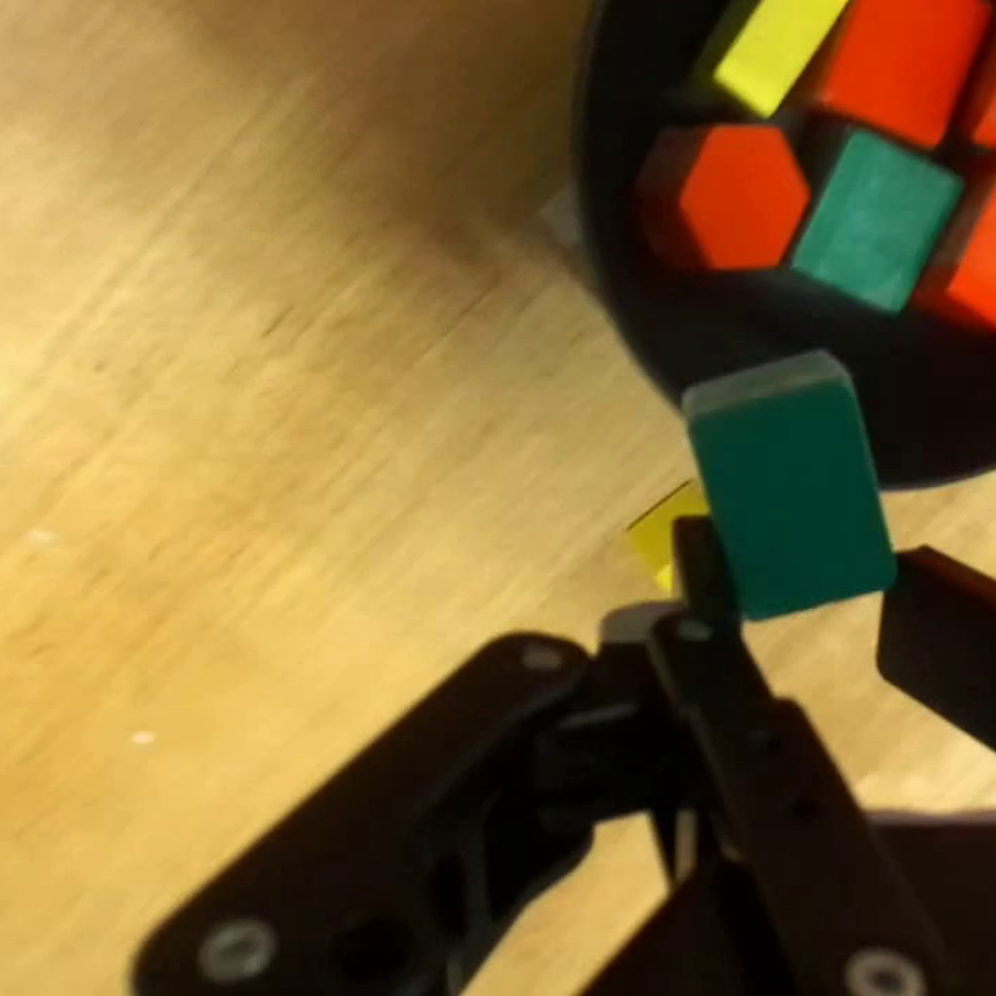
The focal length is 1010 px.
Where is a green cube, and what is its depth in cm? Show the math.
Position in the image: (876, 222)
Edge pixels: (841, 292), (908, 149)
Size in the image = √((908 - 841)² + (292 - 149)²) = 158 px
Real size ≈ 4.0 cm
Distance = focal length × real size / size in the image = 1010 × 4.0 / 158 = 25.6 cm
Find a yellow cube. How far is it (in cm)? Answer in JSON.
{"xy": [780, 50], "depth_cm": 24.7}
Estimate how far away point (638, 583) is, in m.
0.338
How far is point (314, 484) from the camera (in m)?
0.300
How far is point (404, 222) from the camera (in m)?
0.276
